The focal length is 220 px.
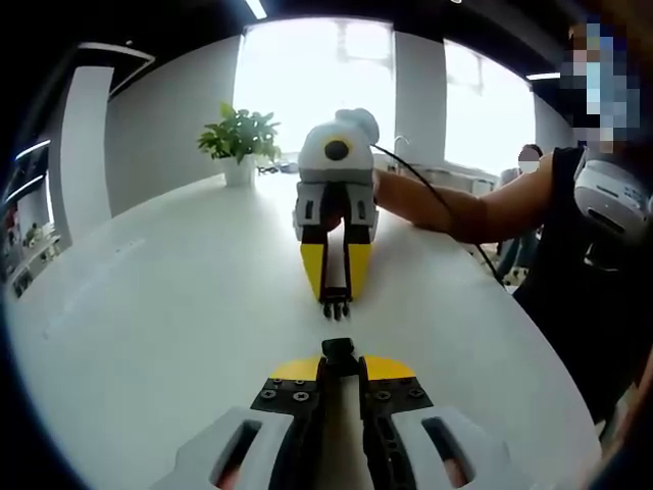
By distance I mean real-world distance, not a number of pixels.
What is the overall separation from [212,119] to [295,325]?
8.435 feet

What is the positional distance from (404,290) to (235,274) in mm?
184

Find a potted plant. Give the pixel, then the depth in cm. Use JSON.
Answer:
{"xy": [243, 138], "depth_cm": 72.1}

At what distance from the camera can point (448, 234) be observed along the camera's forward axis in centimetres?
34.3

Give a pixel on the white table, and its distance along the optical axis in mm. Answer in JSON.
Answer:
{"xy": [163, 306], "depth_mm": 164}

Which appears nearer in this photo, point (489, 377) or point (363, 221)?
point (489, 377)

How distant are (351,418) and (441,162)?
99.97 inches

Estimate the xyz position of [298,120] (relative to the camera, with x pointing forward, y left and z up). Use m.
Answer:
(1.958, 0.402, 1.442)

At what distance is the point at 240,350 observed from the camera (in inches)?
5.38

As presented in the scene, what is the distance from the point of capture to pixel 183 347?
0.13 m

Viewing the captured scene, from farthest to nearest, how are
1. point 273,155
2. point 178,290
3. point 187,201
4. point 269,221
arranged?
point 273,155
point 187,201
point 269,221
point 178,290

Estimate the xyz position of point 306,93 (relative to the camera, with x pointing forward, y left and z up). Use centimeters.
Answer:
(180.8, 31.5, 173.2)

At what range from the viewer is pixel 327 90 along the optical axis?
179.5 cm

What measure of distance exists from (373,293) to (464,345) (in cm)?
9.9

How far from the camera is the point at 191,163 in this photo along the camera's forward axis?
1.91 m

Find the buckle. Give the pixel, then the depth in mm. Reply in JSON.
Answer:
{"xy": [339, 350], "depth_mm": 133}

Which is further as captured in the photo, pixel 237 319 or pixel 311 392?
pixel 237 319

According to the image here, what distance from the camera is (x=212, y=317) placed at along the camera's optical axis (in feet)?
0.53

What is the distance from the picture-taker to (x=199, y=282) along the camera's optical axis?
0.21 metres

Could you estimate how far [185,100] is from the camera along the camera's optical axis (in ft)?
4.98

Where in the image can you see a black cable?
(436, 194)
